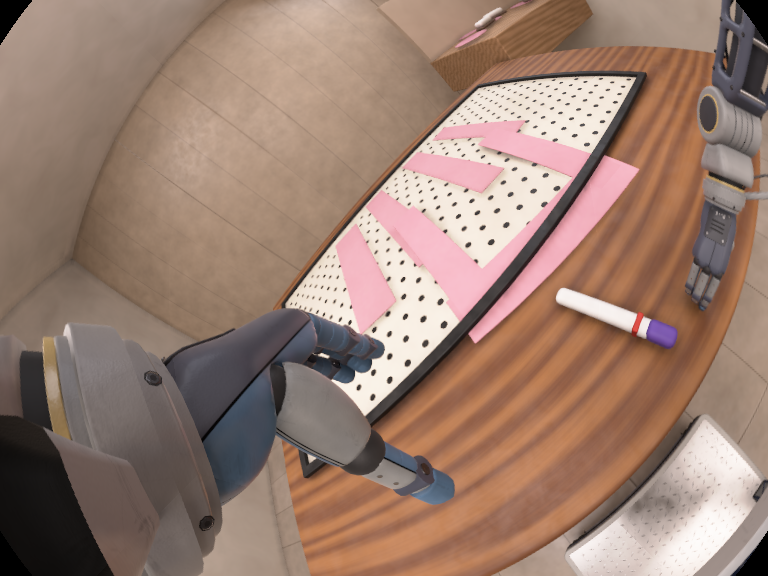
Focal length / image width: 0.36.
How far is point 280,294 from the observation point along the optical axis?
103.14 inches

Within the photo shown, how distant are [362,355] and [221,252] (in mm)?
2560

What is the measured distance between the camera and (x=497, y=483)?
0.295 meters

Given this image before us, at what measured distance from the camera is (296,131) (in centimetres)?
198.3

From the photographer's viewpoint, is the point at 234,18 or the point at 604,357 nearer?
the point at 604,357

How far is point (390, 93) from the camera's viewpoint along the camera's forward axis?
2071 mm

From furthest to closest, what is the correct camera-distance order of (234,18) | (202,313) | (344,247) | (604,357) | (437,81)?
(202,313) → (437,81) → (234,18) → (344,247) → (604,357)

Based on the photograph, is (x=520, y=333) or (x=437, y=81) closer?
(x=520, y=333)

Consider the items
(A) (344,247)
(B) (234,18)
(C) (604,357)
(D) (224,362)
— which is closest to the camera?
(D) (224,362)

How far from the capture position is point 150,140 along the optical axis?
1.492m

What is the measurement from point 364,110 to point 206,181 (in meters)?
1.518

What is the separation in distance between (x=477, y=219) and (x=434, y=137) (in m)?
0.656

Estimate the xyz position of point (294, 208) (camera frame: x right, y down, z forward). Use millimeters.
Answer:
(-802, -712, 2295)

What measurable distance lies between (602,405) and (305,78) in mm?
2629

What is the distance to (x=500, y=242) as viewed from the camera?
52.1 cm

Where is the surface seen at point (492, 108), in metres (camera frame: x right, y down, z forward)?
(0.416, -0.689, 0.837)

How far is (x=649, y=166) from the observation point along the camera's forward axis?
31.7 cm

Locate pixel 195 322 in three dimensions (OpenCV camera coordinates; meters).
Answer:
(-1.979, 0.362, 2.390)

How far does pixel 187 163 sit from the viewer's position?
68.57 inches

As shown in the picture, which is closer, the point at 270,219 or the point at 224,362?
the point at 224,362

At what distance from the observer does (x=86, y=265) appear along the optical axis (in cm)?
160.9

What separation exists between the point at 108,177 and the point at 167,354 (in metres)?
1.789

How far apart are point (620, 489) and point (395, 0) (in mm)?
2878
